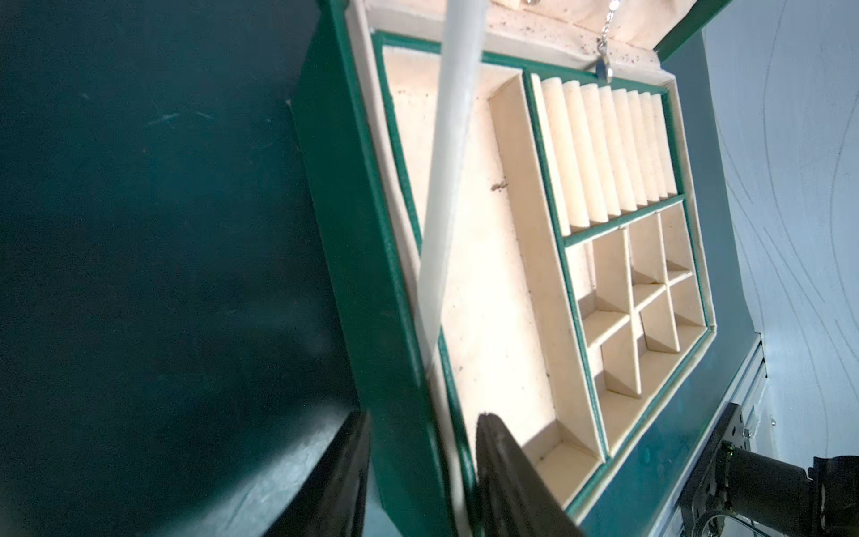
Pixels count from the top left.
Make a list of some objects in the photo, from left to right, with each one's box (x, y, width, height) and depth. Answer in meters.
1. green jewelry box: [292, 0, 424, 535], 0.114 m
2. white plastic strip: [534, 77, 56, 152], 0.124 m

